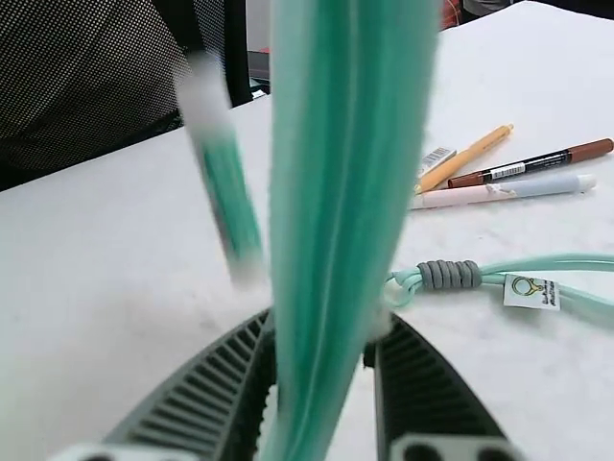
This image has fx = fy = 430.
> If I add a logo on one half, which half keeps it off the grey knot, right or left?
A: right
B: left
B: left
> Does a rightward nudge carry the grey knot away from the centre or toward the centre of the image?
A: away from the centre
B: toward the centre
A: away from the centre
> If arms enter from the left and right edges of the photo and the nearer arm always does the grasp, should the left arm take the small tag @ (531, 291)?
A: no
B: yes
A: no
